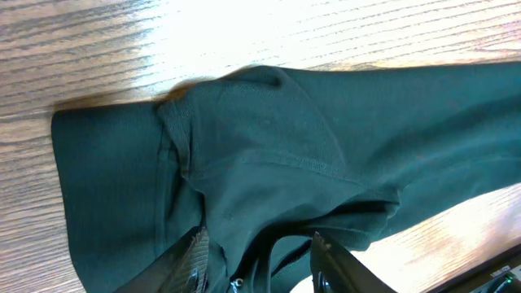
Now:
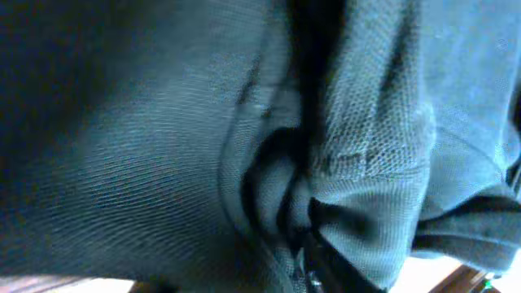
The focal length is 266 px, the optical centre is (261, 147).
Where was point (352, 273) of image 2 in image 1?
on the gripper
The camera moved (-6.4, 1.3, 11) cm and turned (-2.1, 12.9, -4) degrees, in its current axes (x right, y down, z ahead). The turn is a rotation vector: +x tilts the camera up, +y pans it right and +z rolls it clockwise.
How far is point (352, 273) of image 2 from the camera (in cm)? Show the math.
Match in image 1: it moves with the camera, so can't triangulate
Estimated depth ≈ 6.2 cm
